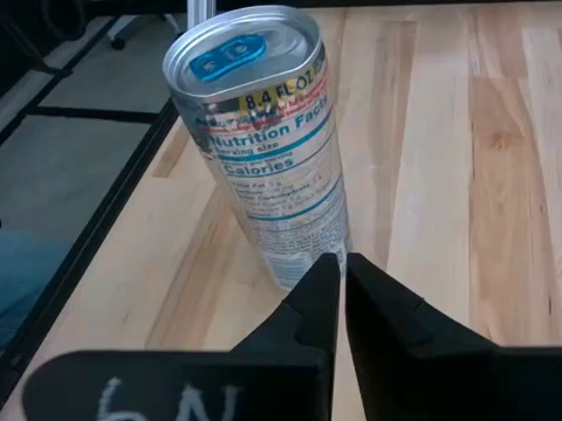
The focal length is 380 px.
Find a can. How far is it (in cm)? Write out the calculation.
Position in the image: (267, 153)
Endpoints: (208, 164), (334, 123)
Span in the image = √((334 − 208)² + (164 − 123)²) = 133 px
Physical span ≈ 4.7 cm
Depth = focal length × physical span / span in the image = 380 × 4.7 / 133 = 13.4 cm
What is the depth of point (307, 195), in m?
0.147
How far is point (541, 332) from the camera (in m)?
0.183
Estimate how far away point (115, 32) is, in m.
1.981
